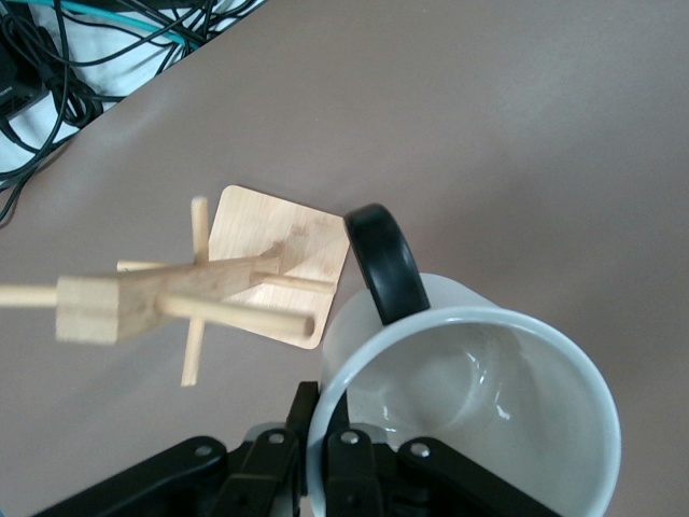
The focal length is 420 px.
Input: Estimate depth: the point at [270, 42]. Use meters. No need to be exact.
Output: 0.49 meters.
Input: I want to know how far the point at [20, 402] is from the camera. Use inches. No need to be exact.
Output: 20 inches.
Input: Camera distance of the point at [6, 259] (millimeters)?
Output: 512 millimeters.
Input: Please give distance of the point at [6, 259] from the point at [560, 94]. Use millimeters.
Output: 698 millimeters.
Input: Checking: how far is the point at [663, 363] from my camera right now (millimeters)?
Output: 495 millimeters.
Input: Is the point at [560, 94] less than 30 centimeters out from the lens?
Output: No.
